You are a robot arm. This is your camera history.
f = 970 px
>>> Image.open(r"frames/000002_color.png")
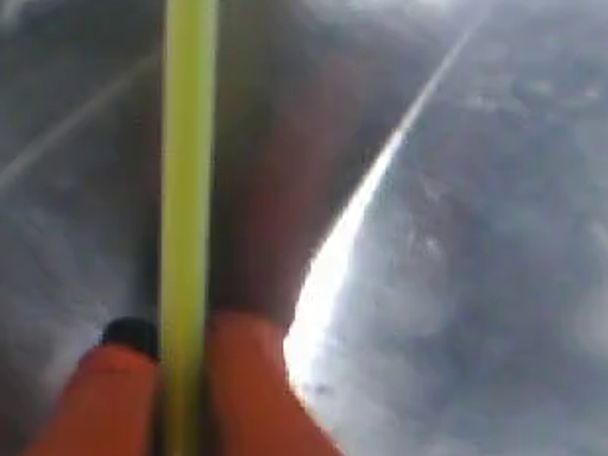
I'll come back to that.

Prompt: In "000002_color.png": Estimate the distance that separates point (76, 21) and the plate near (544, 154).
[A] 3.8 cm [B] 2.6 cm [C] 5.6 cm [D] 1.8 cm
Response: C

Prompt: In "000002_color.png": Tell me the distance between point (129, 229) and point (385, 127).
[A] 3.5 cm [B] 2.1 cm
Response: A

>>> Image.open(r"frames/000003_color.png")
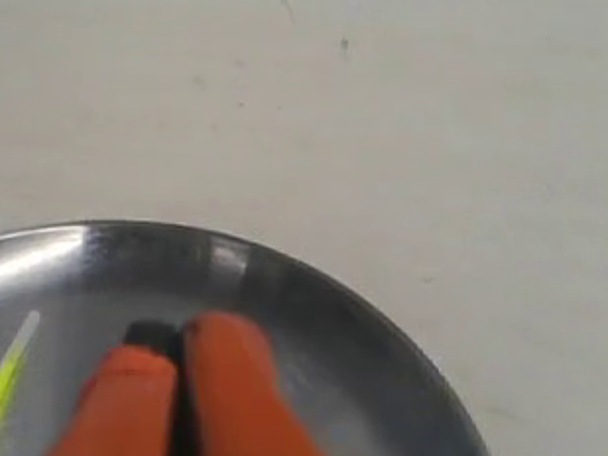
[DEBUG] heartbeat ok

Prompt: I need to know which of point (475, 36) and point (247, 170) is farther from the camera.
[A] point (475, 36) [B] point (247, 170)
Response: A

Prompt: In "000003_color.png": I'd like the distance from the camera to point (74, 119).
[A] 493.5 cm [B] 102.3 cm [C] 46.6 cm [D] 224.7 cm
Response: C

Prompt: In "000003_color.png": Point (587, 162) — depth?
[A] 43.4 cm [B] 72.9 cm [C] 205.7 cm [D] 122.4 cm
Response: A

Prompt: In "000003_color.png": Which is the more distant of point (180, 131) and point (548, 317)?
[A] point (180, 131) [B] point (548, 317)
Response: A

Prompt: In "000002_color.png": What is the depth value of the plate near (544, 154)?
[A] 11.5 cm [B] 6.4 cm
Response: A

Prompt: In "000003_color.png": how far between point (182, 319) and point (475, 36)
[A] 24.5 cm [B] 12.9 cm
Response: A

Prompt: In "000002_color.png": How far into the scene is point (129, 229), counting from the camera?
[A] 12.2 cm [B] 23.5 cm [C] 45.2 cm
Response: A

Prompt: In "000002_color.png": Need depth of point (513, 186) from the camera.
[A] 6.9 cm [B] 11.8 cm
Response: B

